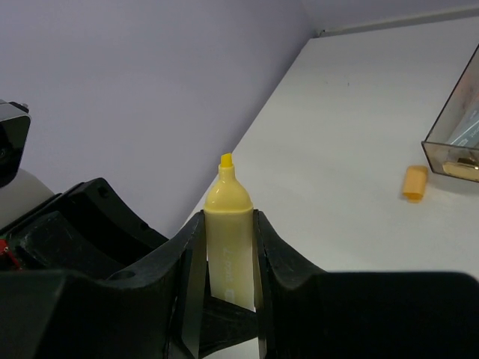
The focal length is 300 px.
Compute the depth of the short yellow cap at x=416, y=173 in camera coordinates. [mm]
359 millimeters or so.
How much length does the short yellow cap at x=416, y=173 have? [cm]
Maybe 4.6 centimeters.
